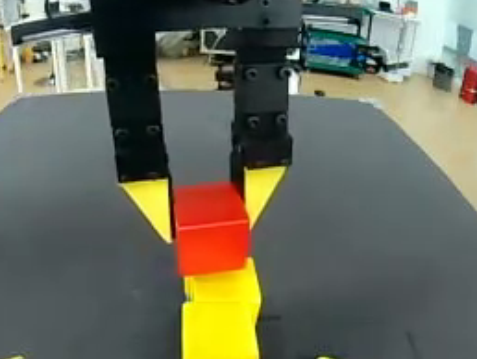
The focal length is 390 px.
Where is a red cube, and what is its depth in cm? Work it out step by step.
Location: (213, 235)
Opposite edges: (206, 186), (216, 270)
Span in the image = √((216 - 206)² + (270 - 186)²) = 85 px
True span ≈ 4.0 cm
Depth = focal length × true span / span in the image = 390 × 4.0 / 85 = 18.4 cm
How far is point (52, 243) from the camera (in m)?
0.336
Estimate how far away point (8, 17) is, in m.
3.566
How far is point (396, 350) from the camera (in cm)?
24.1
